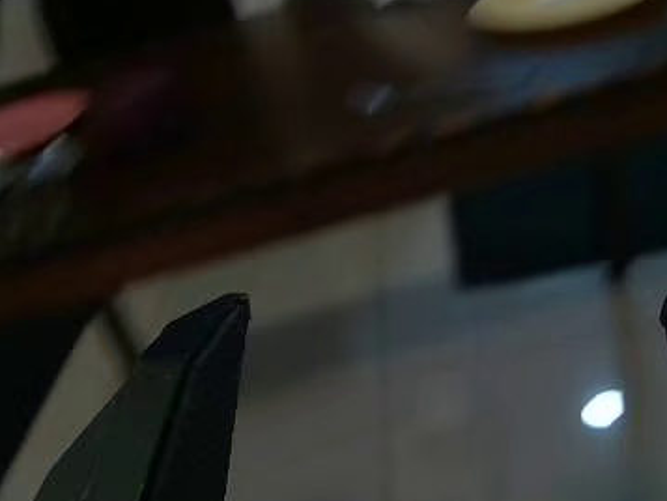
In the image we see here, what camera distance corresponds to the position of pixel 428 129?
60.6 cm

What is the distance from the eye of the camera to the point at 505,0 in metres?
0.805

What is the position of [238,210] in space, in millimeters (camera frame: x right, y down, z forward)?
(-78, -34, 630)

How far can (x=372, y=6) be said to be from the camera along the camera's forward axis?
0.968m

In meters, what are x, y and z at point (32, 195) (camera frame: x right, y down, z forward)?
(-0.291, -0.054, 0.743)

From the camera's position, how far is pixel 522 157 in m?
0.622

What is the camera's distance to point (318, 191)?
622 millimetres

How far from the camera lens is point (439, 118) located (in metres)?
0.618

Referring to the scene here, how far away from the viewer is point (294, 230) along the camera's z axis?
2.120ft

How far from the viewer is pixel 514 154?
618 millimetres

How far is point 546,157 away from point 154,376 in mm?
579

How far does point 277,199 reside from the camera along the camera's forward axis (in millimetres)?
625

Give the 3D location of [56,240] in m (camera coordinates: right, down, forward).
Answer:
(-0.230, -0.009, 0.642)
